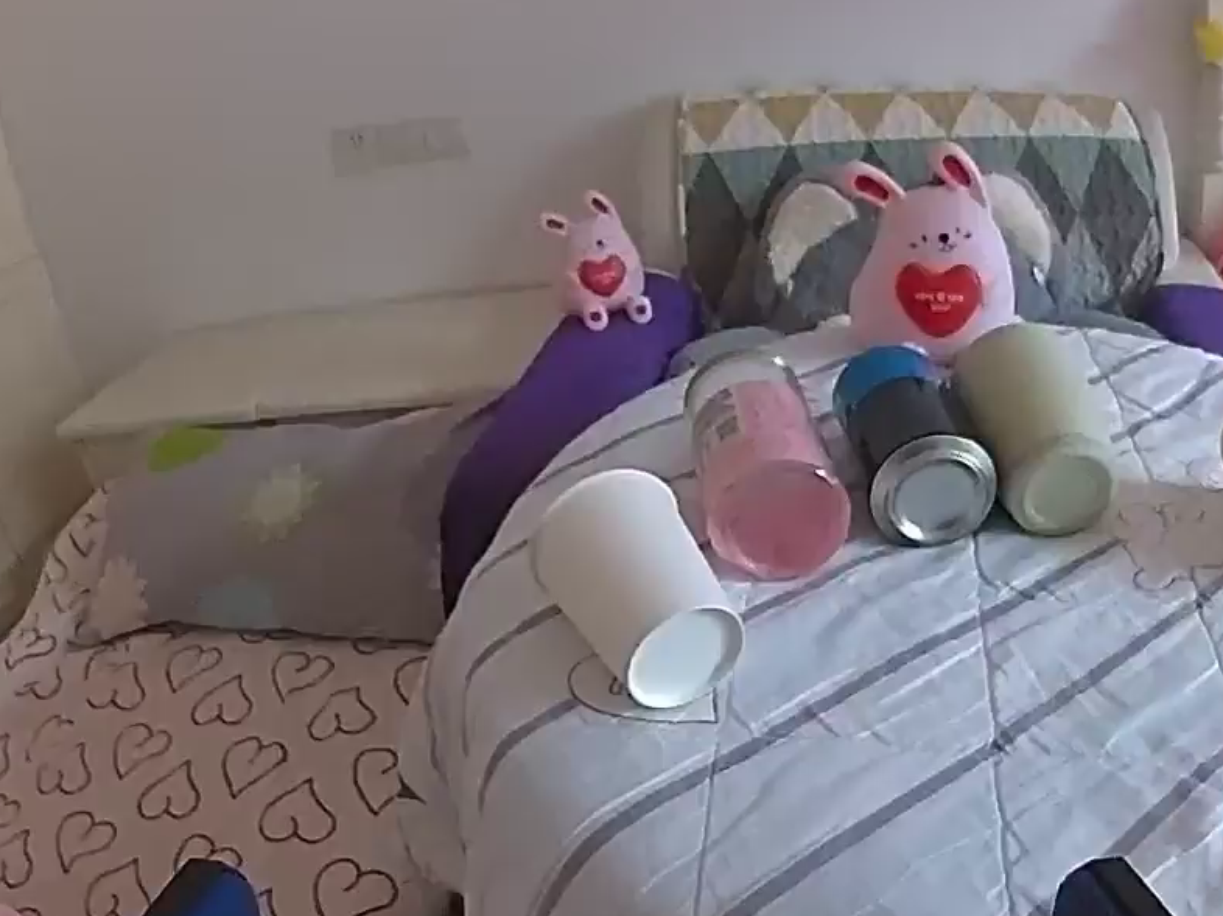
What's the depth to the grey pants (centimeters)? I can't tell, because I don't see any grey pants.
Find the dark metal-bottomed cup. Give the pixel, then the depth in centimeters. (x=911, y=462), 44.0 cm
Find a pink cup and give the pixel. (x=767, y=484)
